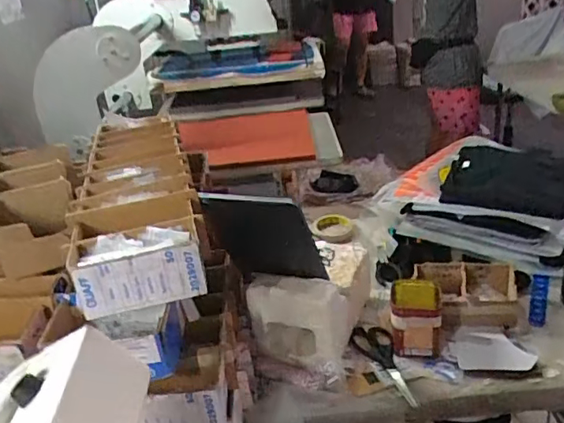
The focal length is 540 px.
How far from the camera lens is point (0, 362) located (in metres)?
0.674

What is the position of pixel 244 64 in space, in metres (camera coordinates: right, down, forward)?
(-0.142, -0.566, 2.076)

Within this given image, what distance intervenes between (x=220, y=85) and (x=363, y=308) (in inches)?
49.62

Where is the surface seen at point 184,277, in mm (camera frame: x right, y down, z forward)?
(-121, 81, 667)

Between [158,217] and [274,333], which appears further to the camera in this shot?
[274,333]

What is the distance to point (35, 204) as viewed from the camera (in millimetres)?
835

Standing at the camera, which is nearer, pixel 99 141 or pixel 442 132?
pixel 99 141

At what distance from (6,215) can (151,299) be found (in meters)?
0.323

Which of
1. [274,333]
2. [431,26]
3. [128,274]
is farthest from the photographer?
[431,26]

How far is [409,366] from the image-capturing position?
0.867 m

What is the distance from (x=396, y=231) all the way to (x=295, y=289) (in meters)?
0.409

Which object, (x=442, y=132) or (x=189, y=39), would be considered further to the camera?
(x=442, y=132)

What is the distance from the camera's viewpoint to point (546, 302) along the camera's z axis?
99.2 cm

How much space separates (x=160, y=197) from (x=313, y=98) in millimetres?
1284

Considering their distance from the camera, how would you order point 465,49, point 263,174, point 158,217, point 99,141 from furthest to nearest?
point 465,49, point 263,174, point 99,141, point 158,217

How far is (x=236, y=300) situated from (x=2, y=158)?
0.516m

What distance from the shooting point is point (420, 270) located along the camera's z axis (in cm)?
101.6

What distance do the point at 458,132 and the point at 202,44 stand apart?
1.234m

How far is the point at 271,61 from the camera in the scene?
1.972 meters

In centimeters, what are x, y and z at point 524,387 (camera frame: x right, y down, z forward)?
(36.7, 26.6, 80.9)

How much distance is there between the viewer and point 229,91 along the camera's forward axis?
75.94 inches

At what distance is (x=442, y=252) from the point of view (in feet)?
3.663

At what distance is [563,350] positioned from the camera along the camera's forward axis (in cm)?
86.4
